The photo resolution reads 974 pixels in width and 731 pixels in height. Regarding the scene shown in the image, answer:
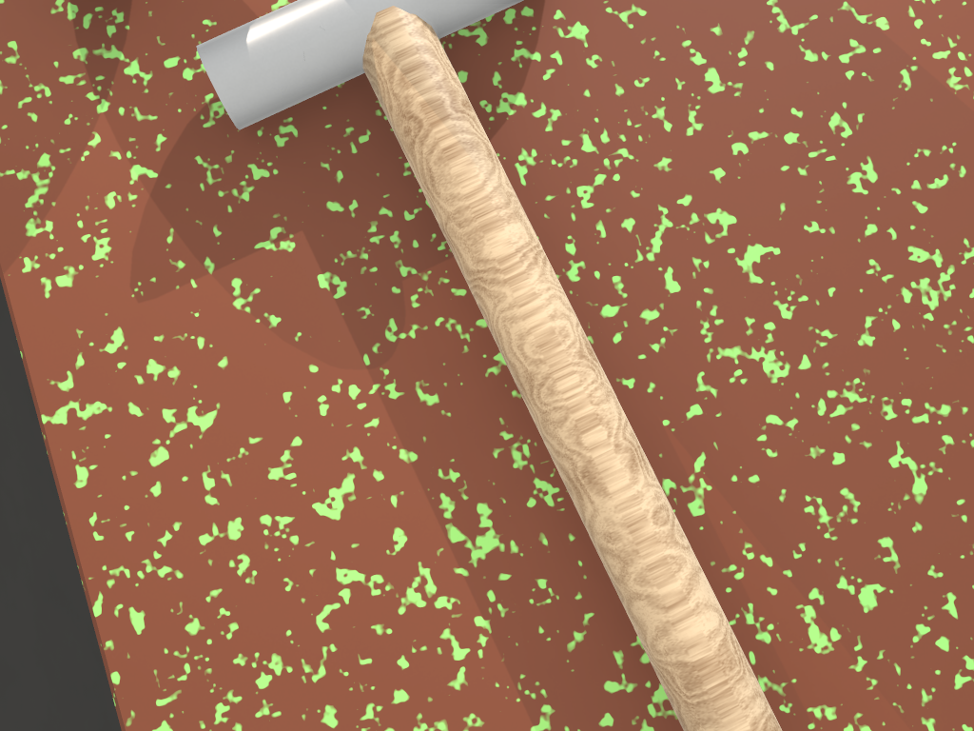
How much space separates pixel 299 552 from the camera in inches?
11.55

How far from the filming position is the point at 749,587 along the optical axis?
0.956ft

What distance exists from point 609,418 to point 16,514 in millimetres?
851

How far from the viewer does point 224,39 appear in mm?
288

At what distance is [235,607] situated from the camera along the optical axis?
0.956 feet

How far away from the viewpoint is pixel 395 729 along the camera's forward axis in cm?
28.7

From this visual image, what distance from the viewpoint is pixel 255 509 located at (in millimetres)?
295

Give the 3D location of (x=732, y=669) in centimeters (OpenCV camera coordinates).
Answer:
(6.7, 8.3, 26.5)

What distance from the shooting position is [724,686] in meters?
0.26

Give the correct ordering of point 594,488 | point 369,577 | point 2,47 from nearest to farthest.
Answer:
1. point 594,488
2. point 369,577
3. point 2,47

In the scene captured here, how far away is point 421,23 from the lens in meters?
0.29

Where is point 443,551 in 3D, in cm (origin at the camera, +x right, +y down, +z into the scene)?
(-1.3, 5.6, 29.3)

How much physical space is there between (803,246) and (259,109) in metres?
0.17

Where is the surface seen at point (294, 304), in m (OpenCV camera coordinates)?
(-0.060, -0.019, 0.303)

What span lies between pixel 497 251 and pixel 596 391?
0.160ft

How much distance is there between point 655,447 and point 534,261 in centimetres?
6.9

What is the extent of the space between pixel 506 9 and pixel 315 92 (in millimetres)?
68

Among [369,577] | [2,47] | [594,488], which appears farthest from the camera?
[2,47]

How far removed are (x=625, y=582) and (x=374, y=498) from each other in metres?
0.08

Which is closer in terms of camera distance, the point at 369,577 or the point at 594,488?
the point at 594,488

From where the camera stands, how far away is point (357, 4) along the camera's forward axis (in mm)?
287
